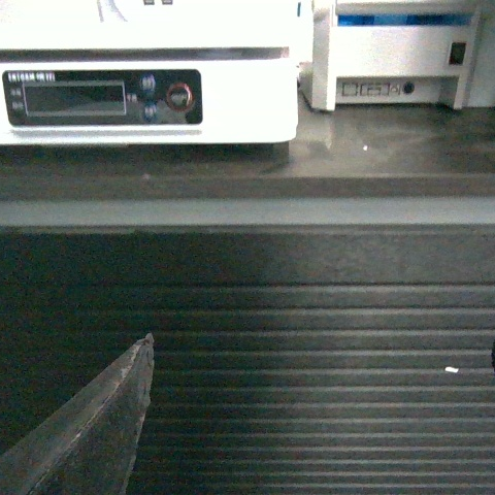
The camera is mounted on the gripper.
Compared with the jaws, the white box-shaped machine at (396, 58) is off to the right.
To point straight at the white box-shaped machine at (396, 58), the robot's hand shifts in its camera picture up.
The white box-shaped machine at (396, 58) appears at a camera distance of 430 mm.
